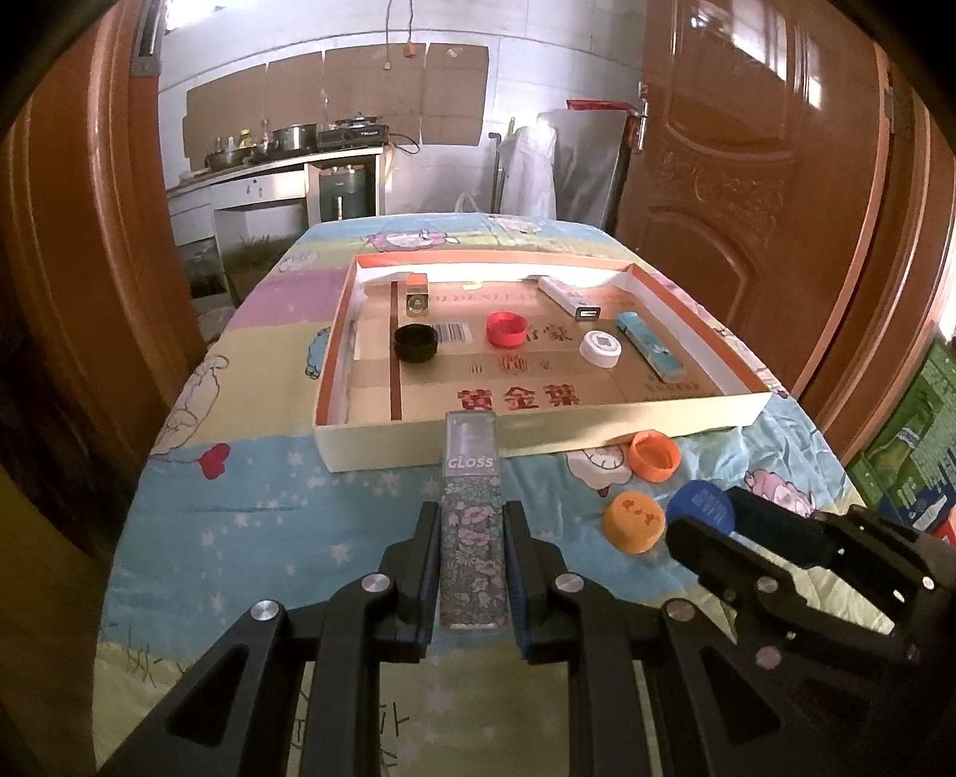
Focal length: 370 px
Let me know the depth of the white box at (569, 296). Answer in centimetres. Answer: 30.5
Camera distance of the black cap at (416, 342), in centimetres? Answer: 23.8
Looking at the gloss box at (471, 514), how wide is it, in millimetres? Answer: 19
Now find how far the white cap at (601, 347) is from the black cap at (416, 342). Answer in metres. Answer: 0.130
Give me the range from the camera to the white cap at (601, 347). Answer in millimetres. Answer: 248
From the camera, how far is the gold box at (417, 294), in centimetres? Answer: 26.9
